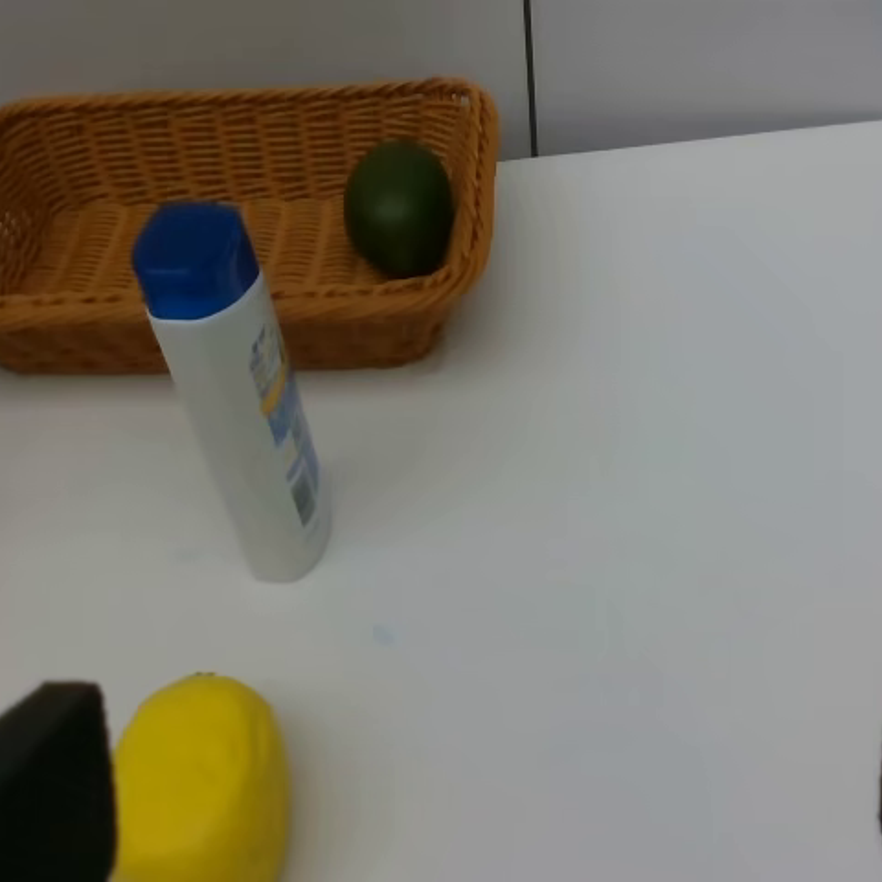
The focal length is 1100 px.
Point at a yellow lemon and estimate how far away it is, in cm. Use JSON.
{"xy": [201, 781], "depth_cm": 35.6}
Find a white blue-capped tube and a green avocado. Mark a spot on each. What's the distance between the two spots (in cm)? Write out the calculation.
White blue-capped tube: at (250, 414), depth ≈ 39.9 cm
Green avocado: at (401, 206), depth ≈ 55.8 cm
Offset in the image plane ≈ 11.9 cm
Depth offset = 55.8 − 39.9 = 15.9 cm
Total distance = √(offset in the image plane² + depth offset²) = √(11.9² + 15.9²) = 19.9 cm
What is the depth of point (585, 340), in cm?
55.6
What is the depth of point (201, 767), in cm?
36.0
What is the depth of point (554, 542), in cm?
47.2
